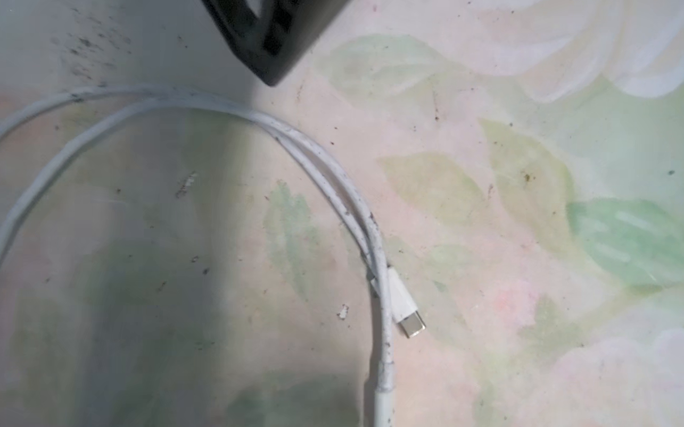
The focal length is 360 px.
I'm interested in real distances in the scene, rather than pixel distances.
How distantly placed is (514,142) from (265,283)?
0.351 feet

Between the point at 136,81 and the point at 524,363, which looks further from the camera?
the point at 136,81

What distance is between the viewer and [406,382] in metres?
0.127

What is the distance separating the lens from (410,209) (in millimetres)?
135

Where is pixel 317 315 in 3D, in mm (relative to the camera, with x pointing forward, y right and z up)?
(133, -9, -36)

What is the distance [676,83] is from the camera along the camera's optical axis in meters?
0.132

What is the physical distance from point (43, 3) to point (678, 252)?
26.6 centimetres

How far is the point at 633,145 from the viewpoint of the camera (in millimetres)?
131

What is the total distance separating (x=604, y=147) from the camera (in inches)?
5.18

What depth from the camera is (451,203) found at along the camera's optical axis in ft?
0.439

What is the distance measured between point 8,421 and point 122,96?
127mm

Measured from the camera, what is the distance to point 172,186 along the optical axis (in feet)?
0.472

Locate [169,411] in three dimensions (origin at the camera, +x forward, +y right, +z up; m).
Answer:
(0.133, -0.065, -0.070)

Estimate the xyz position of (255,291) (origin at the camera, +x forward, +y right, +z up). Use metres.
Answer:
(0.136, -0.033, -0.028)

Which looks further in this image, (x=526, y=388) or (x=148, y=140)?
(x=148, y=140)

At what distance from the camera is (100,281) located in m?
0.141

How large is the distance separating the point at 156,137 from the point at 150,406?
0.319ft

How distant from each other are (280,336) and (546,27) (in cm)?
14.9

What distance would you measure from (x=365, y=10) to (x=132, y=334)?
0.149 m

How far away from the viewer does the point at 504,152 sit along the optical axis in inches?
5.30

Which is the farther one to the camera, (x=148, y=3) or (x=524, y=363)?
(x=148, y=3)
